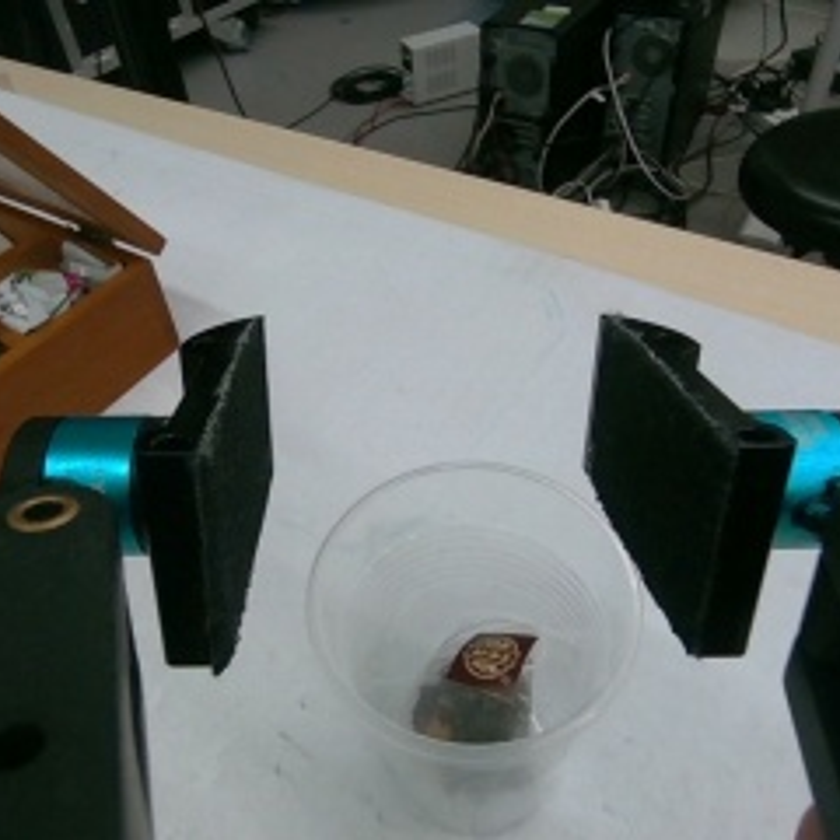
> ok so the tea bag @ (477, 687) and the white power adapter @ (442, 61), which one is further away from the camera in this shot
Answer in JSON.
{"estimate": "white power adapter"}
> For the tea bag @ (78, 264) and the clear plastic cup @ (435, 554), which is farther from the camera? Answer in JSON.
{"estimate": "tea bag"}
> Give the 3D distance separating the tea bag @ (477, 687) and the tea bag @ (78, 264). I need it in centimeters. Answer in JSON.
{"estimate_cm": 26.1}
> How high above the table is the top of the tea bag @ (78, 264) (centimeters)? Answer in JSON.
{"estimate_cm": 4.8}
